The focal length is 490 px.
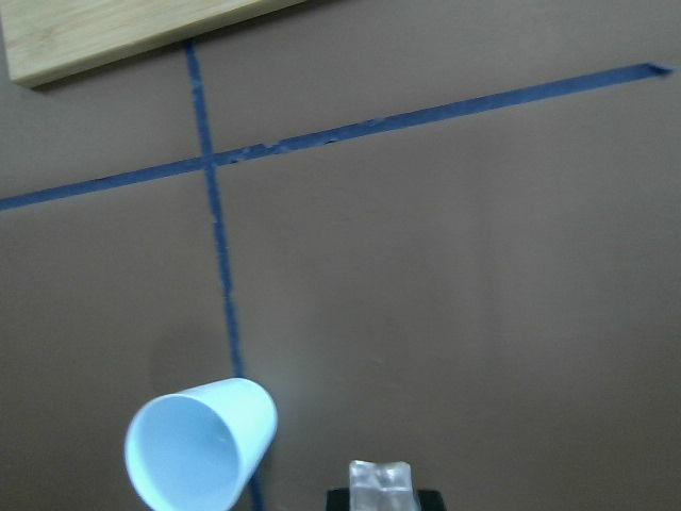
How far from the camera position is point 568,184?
0.318m

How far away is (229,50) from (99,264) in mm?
199

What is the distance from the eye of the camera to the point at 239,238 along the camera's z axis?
371 mm

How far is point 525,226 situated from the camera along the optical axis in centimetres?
32.4

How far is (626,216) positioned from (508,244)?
7.3 centimetres

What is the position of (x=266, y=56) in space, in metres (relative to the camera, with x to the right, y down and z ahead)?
(-0.056, -0.146, 0.365)

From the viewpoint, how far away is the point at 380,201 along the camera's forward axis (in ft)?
1.135

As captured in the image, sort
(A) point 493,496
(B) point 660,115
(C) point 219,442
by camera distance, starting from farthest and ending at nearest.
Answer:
(C) point 219,442 → (A) point 493,496 → (B) point 660,115

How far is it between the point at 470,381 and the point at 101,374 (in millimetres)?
290

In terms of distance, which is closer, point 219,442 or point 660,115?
point 660,115

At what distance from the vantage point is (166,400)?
300mm

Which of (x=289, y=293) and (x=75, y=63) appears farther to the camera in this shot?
(x=75, y=63)

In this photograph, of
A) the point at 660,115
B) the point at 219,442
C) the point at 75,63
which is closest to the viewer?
the point at 660,115

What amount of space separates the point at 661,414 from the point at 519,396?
0.276ft

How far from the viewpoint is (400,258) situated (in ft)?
1.125

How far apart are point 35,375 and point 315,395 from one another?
24.6 cm

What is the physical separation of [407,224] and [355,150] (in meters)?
0.064

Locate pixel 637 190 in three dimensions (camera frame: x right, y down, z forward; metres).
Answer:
(0.186, -0.040, 0.308)

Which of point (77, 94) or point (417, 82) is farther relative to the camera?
point (77, 94)

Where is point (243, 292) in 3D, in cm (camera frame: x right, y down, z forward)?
(-7.4, 2.9, 37.0)

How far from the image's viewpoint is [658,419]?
12.04 inches

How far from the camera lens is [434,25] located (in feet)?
1.107

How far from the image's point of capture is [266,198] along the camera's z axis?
366mm
